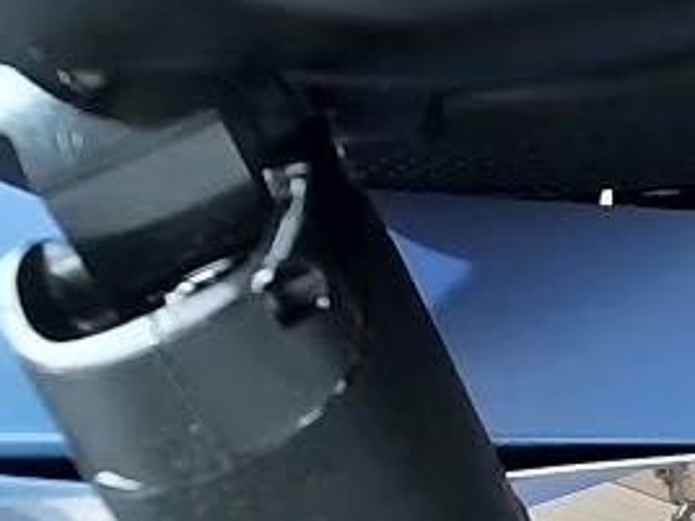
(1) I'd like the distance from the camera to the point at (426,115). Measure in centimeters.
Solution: Roughly 6.9 centimeters.
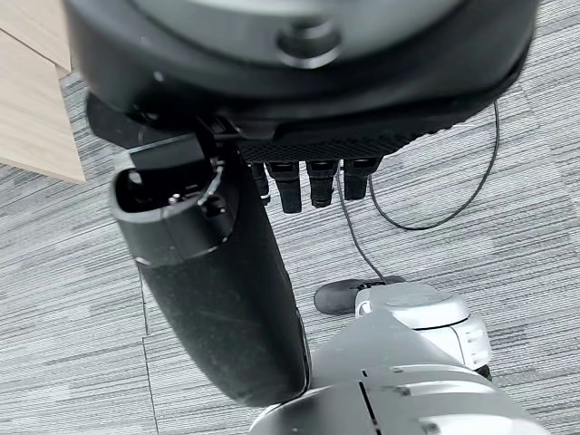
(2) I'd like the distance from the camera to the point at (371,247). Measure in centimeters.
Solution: Roughly 59.7 centimeters.
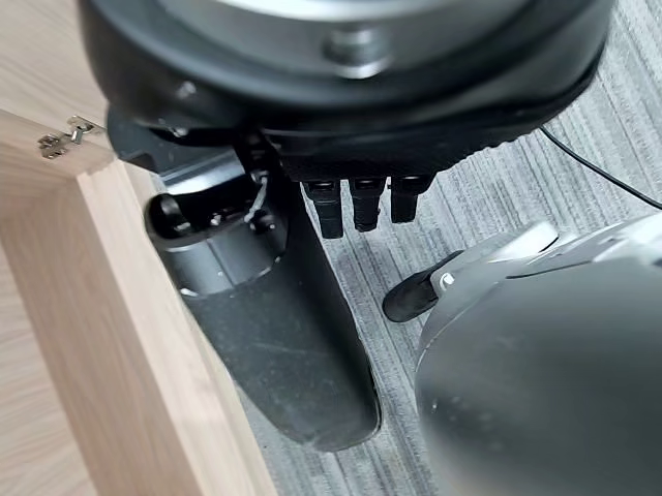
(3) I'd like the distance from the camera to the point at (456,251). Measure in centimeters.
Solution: Roughly 54.3 centimeters.
